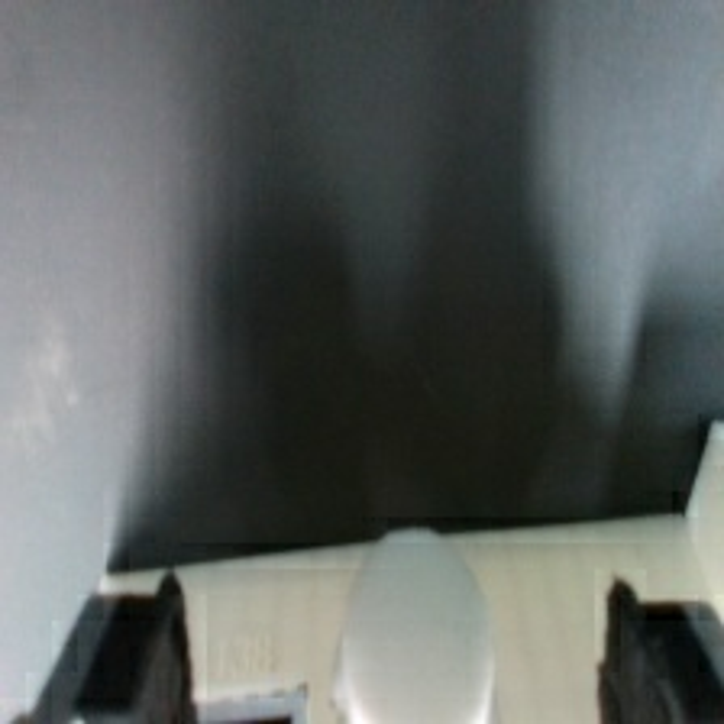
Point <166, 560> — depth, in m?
It's about 0.104 metres away.

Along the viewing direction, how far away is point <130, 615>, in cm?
I'd say 7.5 centimetres.

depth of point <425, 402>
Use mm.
Roughly 92 millimetres.

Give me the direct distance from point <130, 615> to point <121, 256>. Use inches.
Roughly 1.2 inches.

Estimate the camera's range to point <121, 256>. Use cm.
Its depth is about 7.9 centimetres.

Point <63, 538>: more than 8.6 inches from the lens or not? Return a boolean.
False

